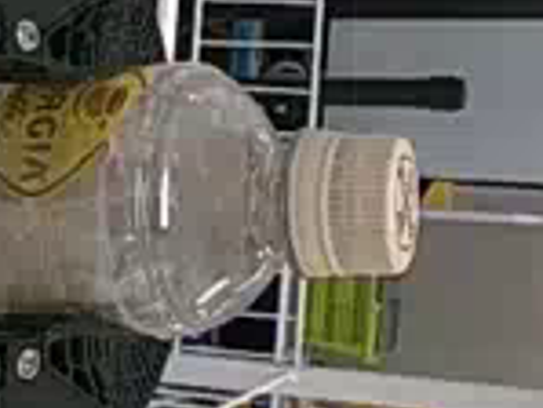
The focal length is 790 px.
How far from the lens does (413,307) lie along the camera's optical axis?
2.106 m

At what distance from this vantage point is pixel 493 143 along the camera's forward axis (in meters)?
2.067

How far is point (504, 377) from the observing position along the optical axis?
199.6 cm

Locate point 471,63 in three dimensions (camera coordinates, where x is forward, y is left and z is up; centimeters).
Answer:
(211.0, -54.9, 38.6)

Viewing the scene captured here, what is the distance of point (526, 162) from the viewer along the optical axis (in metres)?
2.031

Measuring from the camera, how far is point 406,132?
217.1 cm

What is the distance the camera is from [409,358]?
2106mm

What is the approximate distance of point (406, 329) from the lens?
2.112 metres

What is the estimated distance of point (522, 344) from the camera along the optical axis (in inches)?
77.92

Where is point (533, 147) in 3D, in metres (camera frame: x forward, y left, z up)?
(2.024, -0.698, 0.151)

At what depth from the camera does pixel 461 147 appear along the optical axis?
82.84 inches
